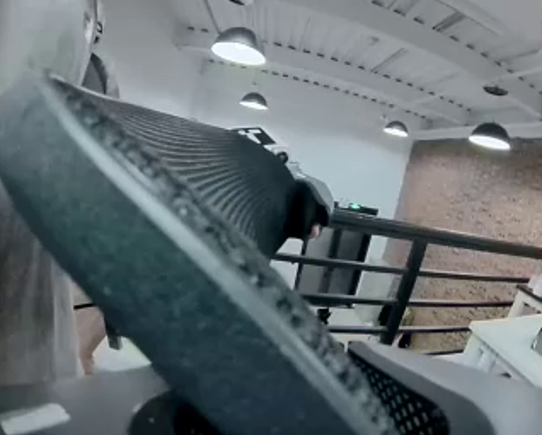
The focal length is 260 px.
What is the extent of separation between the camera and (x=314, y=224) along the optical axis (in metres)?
0.350

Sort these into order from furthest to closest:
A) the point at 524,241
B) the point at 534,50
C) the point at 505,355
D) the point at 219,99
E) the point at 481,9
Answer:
1. the point at 219,99
2. the point at 524,241
3. the point at 534,50
4. the point at 481,9
5. the point at 505,355

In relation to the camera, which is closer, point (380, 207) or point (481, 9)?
point (481, 9)

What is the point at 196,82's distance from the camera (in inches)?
218.42

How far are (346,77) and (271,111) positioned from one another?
222.4cm

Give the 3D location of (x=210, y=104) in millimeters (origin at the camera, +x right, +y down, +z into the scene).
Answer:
(-1488, -2651, 5910)

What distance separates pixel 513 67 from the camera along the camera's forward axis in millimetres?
2085

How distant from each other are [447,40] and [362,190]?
4453mm

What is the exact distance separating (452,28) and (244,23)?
287.4 cm

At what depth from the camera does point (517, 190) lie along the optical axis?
2.909 m

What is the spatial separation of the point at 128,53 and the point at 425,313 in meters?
6.693

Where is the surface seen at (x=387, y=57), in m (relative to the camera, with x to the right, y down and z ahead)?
(1.700, -2.490, 3.305)

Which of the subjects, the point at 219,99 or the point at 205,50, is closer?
the point at 205,50

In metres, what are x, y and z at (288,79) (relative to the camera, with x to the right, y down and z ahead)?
(0.341, -3.262, 5.682)

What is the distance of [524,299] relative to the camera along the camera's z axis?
1021 millimetres

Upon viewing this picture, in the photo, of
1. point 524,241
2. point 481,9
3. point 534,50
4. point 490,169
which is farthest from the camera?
point 490,169

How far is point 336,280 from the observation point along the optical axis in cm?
765.3

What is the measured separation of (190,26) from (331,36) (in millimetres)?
2406

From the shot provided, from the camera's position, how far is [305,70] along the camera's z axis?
4115 millimetres

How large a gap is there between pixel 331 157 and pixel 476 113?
3481mm

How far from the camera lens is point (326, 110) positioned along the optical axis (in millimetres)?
5850

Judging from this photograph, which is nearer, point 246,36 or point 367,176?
point 246,36

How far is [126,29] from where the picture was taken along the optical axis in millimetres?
2536
